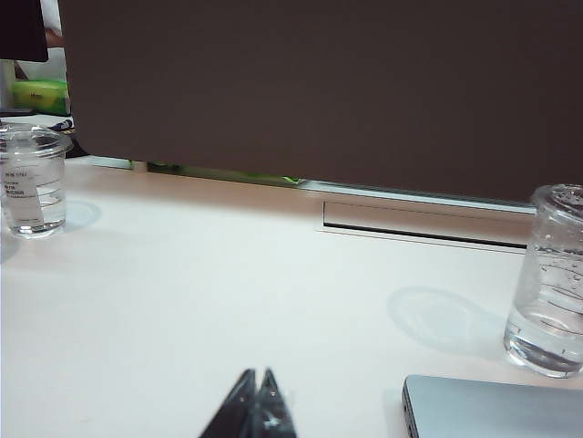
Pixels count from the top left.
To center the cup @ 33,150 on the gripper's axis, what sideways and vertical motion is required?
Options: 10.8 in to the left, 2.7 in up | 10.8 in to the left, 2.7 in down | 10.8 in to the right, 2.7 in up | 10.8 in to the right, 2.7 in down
10.8 in to the left, 2.7 in down
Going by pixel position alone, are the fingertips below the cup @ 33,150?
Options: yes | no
yes
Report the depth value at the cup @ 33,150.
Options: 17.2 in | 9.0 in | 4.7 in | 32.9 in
17.2 in
